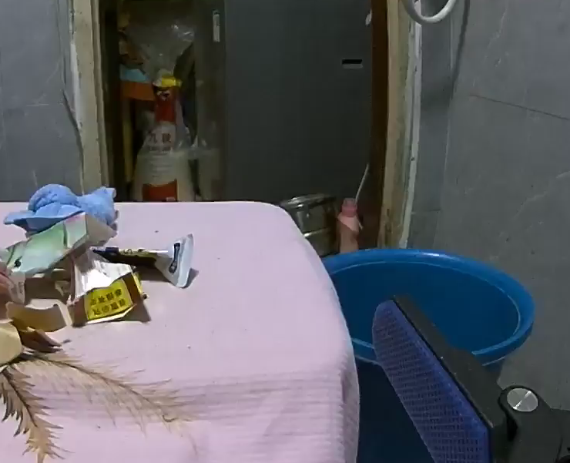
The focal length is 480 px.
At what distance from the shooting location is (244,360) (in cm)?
28.9

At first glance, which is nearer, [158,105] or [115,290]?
[115,290]

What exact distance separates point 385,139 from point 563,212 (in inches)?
20.21

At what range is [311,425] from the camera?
263 millimetres

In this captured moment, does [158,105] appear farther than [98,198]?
Yes

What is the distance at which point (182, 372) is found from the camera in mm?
271

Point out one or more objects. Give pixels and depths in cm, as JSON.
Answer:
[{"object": "squeezed tube", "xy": [167, 258], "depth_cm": 37.7}, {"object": "pink floral cloth", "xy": [136, 454], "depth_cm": 22.4}, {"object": "blue bucket", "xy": [444, 300], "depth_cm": 60.4}]

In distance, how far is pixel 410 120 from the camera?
109.0cm

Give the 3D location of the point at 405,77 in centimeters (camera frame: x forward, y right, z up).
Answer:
(105.5, 29.7, 34.7)

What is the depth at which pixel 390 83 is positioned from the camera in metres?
1.09

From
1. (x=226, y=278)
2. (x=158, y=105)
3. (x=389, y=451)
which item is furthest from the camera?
(x=158, y=105)

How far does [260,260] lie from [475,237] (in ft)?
2.57

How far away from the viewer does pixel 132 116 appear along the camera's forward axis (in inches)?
71.89

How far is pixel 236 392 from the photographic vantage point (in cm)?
26.8

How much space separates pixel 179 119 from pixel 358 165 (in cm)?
79.4

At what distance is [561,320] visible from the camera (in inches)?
30.81

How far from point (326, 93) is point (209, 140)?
47.8 cm

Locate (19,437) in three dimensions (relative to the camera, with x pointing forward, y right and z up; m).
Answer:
(0.214, -0.136, -0.121)
